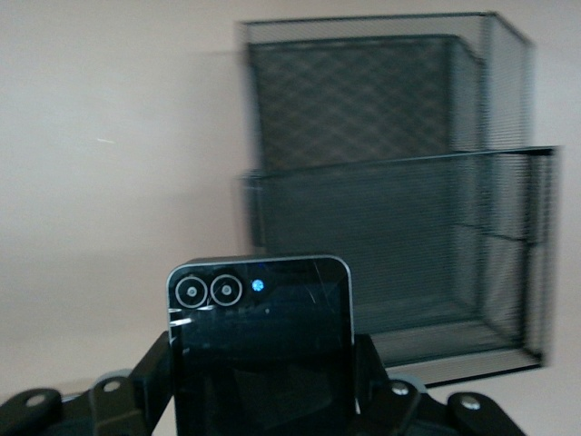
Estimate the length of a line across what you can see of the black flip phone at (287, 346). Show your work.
Actual span ≈ 7.3 cm
Edges: (171, 349), (352, 345)
Span in the image = √((352 − 171)² + (349 − 345)²) = 181 px
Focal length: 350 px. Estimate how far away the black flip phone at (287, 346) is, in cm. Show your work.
Distance = focal length × actual span / span in the image = 350 × 7.3 / 181 = 14.1 cm
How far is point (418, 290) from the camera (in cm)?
45.1
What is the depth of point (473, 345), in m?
0.349
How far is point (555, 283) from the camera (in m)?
0.481
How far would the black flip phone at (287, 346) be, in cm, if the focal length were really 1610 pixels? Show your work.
Distance = focal length × actual span / span in the image = 1610 × 7.3 / 181 = 64.9 cm
